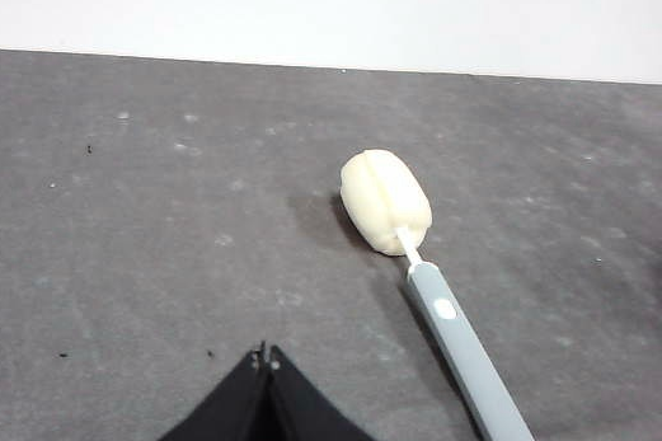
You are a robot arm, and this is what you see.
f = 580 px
Quick one: fingertip distance to the cup brush at x=446, y=317? (Unit: inches) roughly 8.4 in
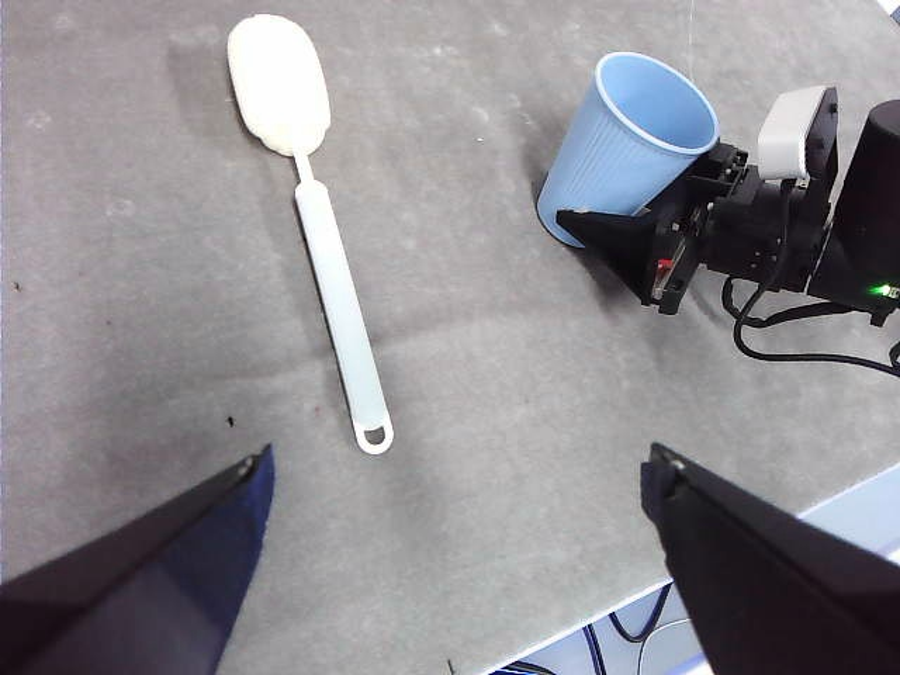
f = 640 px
Quick one: fingertip distance to the cup at x=633, y=132? (Unit: inches) roughly 10.7 in
